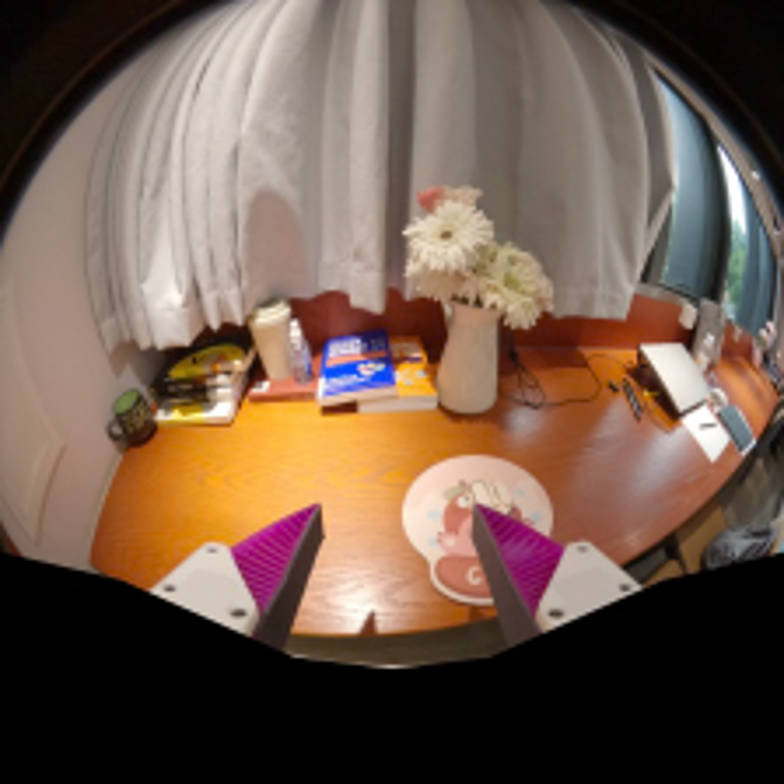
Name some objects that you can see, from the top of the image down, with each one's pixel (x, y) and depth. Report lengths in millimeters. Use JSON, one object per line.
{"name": "white flower", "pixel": [470, 197], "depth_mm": 369}
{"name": "white flower", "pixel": [446, 239], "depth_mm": 364}
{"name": "white flower", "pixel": [512, 285], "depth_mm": 392}
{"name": "white flower", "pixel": [435, 285], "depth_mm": 421}
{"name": "beige cup", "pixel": [271, 323], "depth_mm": 530}
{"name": "clear plastic bottle", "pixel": [299, 348], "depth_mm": 557}
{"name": "blue book", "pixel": [358, 365], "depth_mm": 604}
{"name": "white vase", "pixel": [467, 372], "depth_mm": 534}
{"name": "orange book", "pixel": [414, 372], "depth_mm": 615}
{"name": "black cable", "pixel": [523, 372], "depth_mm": 684}
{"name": "orange book", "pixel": [260, 390], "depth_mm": 598}

